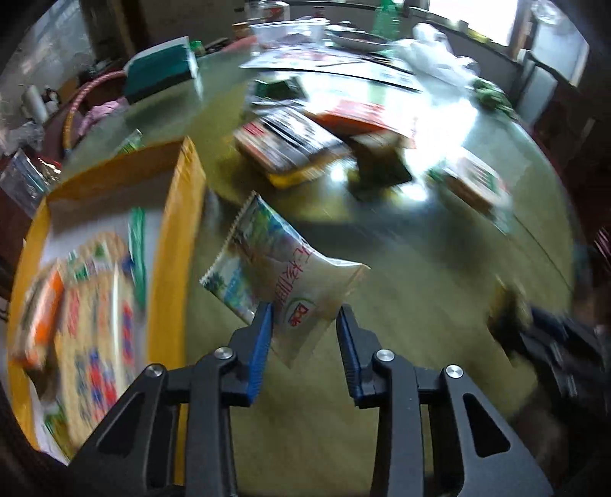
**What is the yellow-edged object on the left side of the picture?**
An open box holding packaged items

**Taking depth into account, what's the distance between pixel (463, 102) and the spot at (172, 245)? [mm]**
510 mm

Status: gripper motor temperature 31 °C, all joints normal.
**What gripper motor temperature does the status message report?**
31 °C

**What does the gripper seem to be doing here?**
Picking up or moving a packet

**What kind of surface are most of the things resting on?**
They are on a shiny, rounded greenish tabletop.

